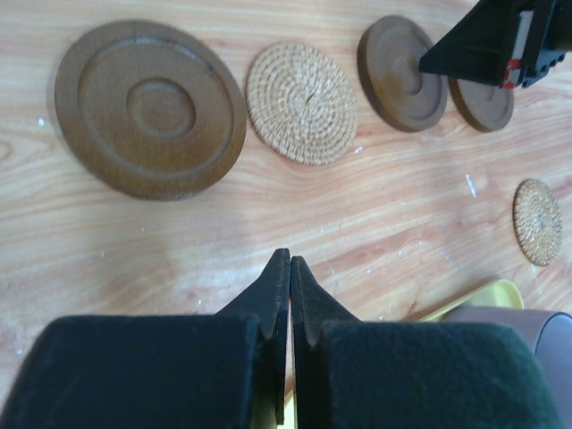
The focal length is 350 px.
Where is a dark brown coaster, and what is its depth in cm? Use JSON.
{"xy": [407, 97], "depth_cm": 32.4}
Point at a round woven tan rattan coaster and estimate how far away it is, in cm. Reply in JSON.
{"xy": [300, 100], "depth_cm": 26.6}
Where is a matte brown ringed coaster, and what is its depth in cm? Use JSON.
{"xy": [152, 109], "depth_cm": 21.0}
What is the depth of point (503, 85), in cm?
25.4
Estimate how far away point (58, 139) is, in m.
0.19
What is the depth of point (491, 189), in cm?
38.9
